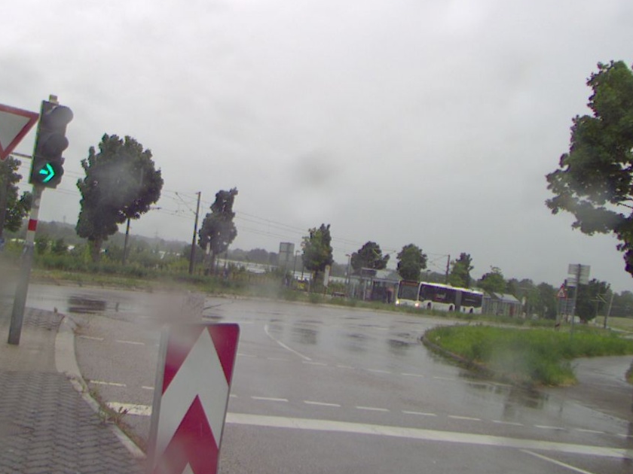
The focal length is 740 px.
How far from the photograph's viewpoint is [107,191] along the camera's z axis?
49.1 metres

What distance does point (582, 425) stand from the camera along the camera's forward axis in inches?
455

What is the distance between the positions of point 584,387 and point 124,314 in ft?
34.9

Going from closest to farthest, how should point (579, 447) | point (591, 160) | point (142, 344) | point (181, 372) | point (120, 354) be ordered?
point (579, 447), point (181, 372), point (120, 354), point (142, 344), point (591, 160)

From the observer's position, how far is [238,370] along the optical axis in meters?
11.4

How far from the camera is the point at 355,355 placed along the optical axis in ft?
55.1

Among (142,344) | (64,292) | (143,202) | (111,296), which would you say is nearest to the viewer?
(142,344)

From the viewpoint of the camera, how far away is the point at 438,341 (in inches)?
879

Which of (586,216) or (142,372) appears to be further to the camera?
(586,216)

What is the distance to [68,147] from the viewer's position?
985 cm

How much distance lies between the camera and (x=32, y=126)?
986 centimetres

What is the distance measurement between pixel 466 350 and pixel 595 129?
251 inches

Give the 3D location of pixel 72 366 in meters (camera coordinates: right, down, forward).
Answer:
(-3.07, 1.57, 9.05)

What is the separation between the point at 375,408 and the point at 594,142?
502 inches

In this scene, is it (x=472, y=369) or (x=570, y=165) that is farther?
(x=570, y=165)

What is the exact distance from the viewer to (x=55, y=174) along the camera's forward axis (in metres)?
9.86

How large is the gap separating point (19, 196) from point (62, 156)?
2161 inches

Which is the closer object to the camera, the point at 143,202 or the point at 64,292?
the point at 64,292

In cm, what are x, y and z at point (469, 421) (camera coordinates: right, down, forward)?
(197, 234, 998)

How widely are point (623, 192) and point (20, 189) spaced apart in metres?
50.7

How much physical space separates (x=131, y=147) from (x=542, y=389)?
129 ft

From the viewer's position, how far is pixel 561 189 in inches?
859

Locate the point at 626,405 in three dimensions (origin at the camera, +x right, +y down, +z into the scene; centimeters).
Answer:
(588, 312, 1490)
